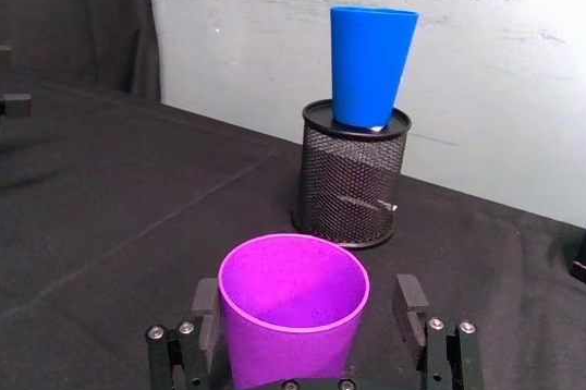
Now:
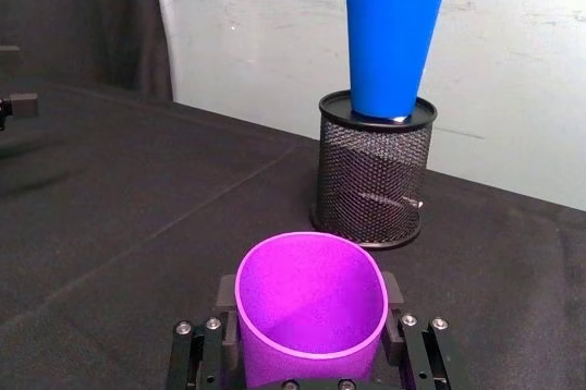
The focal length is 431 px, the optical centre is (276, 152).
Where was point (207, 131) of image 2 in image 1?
[192, 133]
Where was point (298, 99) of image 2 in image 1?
[280, 103]
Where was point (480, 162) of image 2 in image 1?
[453, 168]
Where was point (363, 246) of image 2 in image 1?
[343, 247]
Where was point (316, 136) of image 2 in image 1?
[298, 141]
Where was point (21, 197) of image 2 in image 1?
[10, 194]
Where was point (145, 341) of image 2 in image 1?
[136, 332]
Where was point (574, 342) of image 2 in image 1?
[526, 334]
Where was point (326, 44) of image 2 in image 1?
[308, 50]
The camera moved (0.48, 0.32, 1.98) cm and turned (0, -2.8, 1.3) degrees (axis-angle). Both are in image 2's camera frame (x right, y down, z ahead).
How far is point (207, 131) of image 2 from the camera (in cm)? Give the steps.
In image 1: (192, 133)
Lens distortion: small
Corrected for the turn = (192, 133) rotated by (0, 2.8, -1.3) degrees = (213, 135)
Disparity in x = 213 − 207 = 6 px, too small to triangulate
Estimated depth ≈ 54.1 cm
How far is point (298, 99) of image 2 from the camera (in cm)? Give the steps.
In image 1: (280, 103)
Lens distortion: small
Corrected for the turn = (280, 103) rotated by (0, 2.8, -1.3) degrees = (300, 103)
Disparity in y = 103 − 99 = 4 px, too small to triangulate
Estimated depth ≈ 86.4 cm
